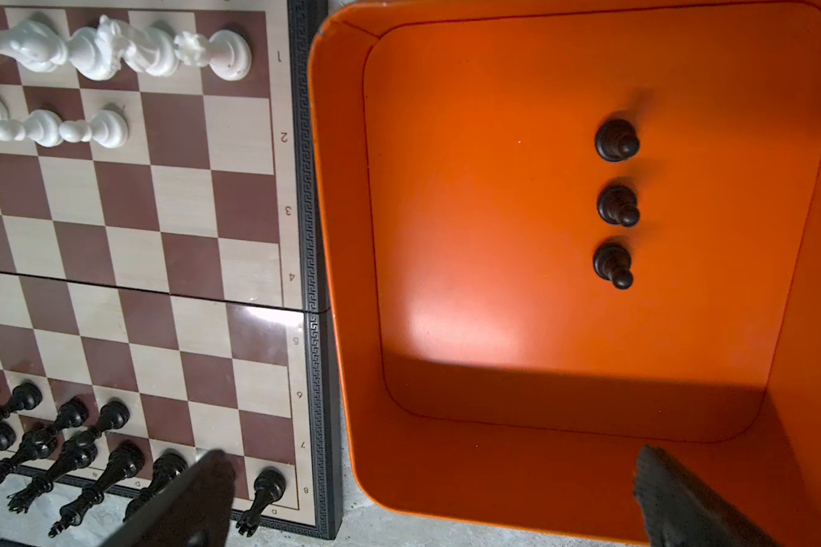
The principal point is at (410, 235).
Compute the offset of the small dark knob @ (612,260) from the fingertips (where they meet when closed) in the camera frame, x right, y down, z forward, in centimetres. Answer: (7.7, -4.2, 8.0)
